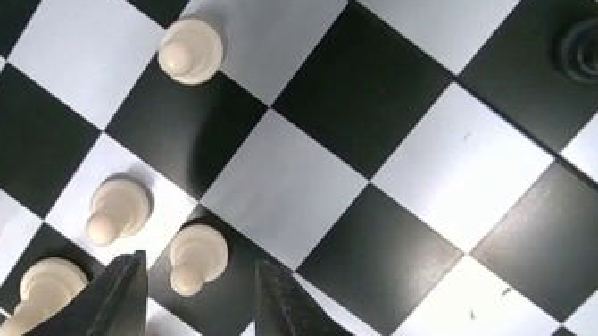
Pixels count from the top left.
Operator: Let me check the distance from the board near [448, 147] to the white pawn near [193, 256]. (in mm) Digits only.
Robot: 68
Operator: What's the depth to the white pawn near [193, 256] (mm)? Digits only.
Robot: 176
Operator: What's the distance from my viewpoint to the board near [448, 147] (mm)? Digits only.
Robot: 170
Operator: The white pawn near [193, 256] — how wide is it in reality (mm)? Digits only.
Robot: 15
